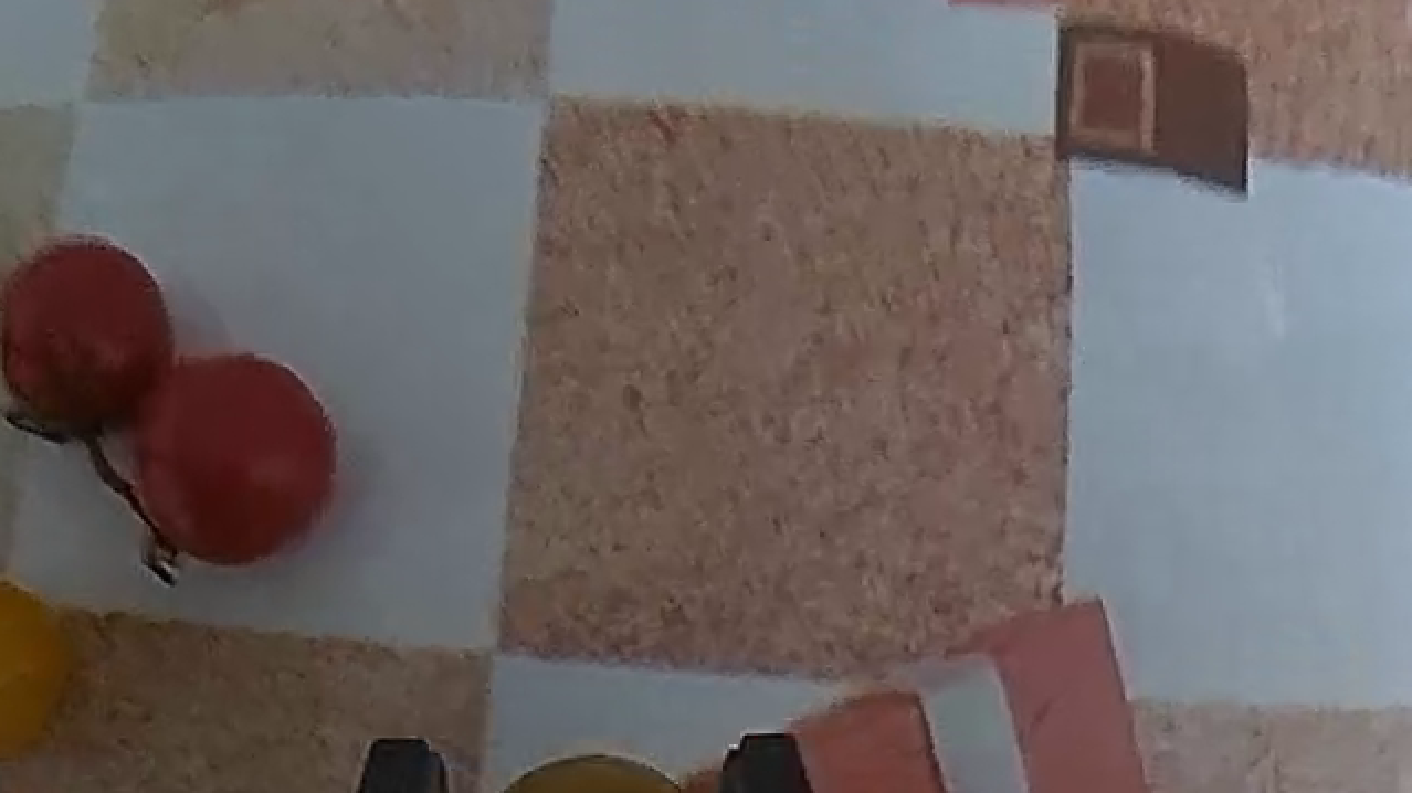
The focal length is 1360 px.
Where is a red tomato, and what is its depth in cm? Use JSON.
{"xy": [85, 343], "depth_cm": 14.8}
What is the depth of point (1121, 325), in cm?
15.0
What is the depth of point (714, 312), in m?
0.16
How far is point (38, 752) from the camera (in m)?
0.16
